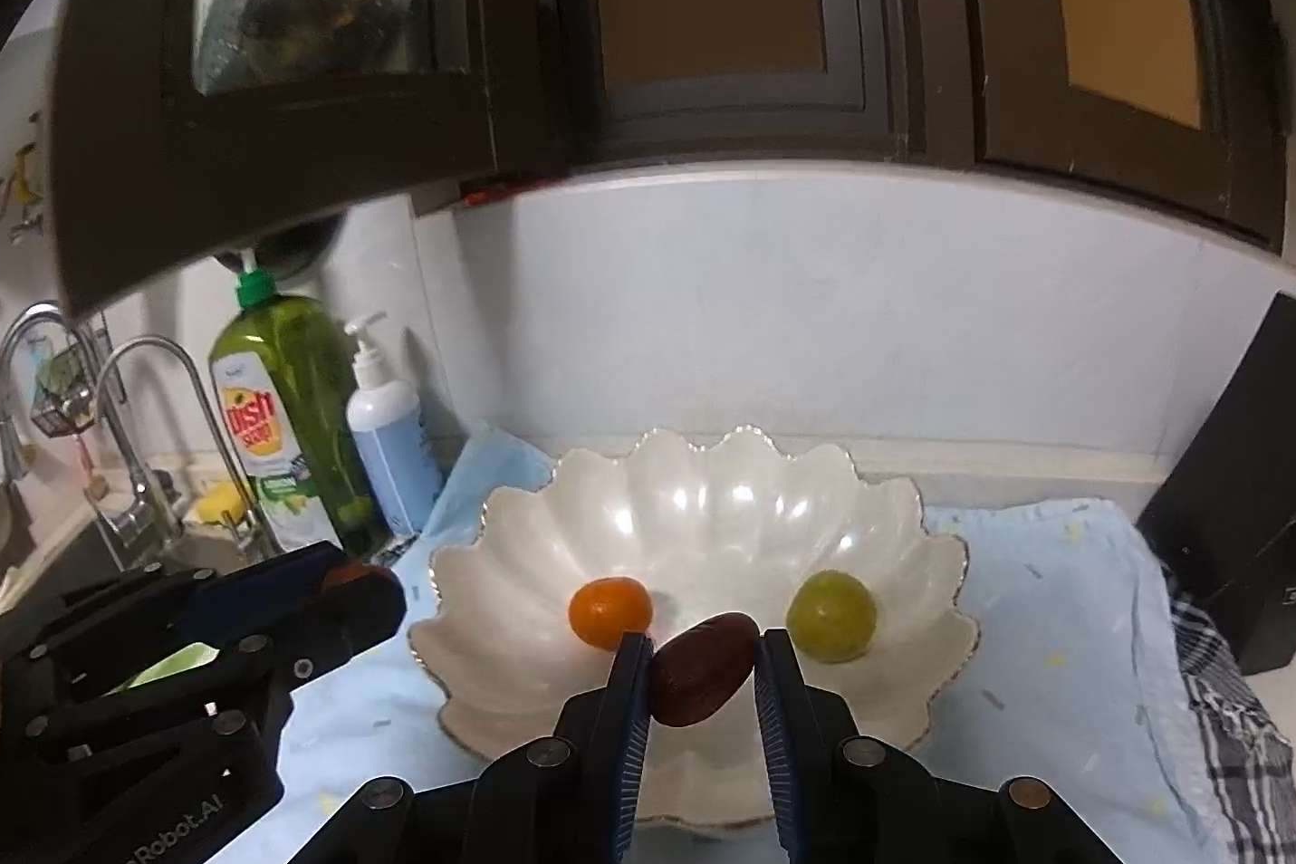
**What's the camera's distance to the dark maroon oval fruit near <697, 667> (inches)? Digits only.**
4.6

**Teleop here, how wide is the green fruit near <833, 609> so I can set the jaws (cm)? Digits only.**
4.6

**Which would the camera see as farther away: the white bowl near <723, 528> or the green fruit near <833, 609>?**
white bowl

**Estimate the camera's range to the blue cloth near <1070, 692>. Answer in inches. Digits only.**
10.0

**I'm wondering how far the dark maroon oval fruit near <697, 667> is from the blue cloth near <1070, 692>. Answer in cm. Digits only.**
26.2

